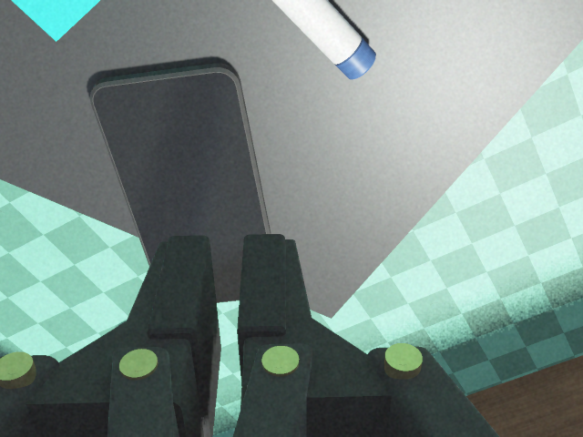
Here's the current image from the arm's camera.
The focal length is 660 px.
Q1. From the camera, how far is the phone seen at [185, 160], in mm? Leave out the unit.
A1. 342

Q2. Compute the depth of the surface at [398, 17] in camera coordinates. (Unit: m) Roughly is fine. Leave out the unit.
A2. 0.31

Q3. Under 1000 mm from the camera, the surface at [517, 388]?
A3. Yes.

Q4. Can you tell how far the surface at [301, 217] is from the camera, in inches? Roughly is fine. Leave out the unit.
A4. 15

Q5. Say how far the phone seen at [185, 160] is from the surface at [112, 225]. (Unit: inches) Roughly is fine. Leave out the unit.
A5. 3

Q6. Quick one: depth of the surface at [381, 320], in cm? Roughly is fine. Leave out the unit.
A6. 43

